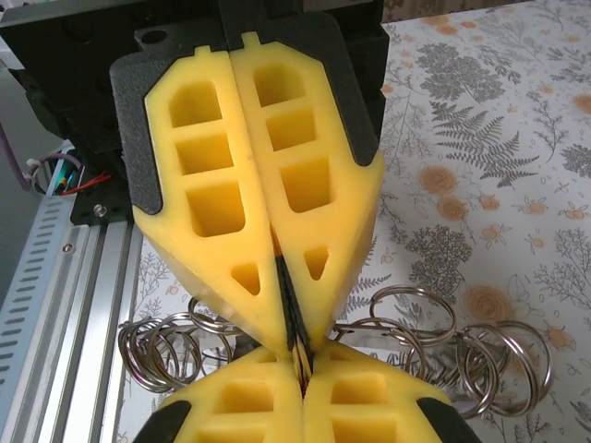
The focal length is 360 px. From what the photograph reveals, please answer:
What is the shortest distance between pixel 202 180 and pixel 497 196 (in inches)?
14.76

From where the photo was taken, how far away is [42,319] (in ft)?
1.090

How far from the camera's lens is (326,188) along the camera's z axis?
79mm

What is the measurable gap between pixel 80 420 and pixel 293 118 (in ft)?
1.043

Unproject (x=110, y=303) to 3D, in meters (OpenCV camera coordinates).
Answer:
(-0.177, 0.077, 0.338)

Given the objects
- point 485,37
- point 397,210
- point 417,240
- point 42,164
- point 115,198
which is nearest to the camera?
point 417,240

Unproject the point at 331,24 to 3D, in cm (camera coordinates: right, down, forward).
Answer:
(0.8, -4.6, 8.3)

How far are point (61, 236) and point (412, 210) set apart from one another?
376 mm

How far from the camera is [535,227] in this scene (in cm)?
34.5

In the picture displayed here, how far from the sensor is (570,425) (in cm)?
24.9

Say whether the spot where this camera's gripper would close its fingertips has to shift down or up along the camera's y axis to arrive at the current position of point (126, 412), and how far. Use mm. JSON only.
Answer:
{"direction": "down", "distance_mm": 114}

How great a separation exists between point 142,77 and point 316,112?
3.9 cm

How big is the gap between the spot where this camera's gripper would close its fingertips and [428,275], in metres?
0.260

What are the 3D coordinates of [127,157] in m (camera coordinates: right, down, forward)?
(-0.035, -0.013, 0.074)

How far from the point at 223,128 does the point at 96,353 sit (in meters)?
0.315

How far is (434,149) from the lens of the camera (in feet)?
1.371

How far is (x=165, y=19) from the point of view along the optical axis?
92 millimetres

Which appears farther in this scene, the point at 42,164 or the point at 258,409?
the point at 42,164

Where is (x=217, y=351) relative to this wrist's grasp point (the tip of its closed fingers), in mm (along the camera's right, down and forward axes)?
(-65, 67, 190)

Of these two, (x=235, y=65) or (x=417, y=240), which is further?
(x=417, y=240)

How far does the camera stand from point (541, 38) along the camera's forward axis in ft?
1.762

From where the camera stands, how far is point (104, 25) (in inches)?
3.52

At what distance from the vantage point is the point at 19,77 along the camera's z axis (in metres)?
0.322

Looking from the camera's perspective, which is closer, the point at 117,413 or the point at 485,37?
the point at 117,413

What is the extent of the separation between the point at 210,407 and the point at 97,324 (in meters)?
0.319

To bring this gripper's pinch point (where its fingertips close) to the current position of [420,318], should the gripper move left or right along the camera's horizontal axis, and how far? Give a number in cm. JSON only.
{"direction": "right", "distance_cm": 10.2}

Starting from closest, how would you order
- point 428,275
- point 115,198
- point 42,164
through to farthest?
point 428,275 → point 115,198 → point 42,164
